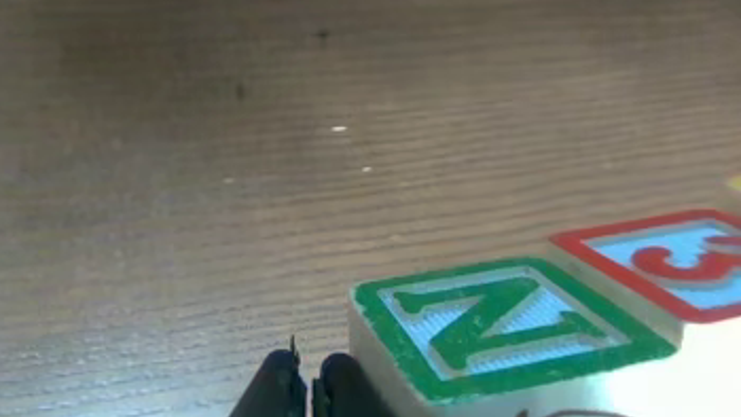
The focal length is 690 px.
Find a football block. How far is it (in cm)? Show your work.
Pixel: (504, 356)
Edges: (380, 391), (661, 391)
Size in pixels = 661 - 380 = 281 px
Physical size ≈ 3.1 cm
Distance from the camera = focal length × physical size / size in pixels = 690 × 3.1 / 281 = 7.6 cm
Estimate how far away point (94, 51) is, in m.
0.23
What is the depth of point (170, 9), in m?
0.24
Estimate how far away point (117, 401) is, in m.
0.21
